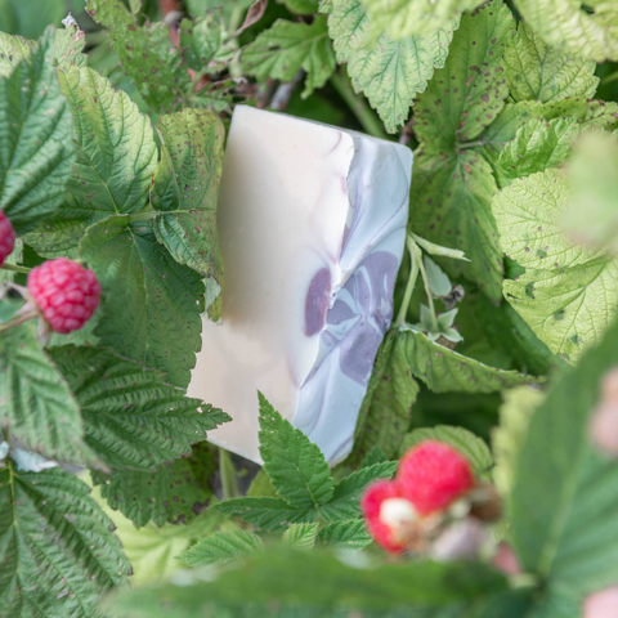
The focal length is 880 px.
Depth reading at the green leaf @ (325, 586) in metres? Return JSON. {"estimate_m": 0.174}
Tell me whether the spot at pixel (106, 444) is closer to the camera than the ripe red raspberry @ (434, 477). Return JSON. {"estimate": false}
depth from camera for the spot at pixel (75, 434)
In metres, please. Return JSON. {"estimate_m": 0.218}
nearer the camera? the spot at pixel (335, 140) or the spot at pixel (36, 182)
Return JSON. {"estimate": "spot at pixel (36, 182)"}
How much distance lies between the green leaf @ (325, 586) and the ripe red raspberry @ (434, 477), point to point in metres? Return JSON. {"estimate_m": 0.032}
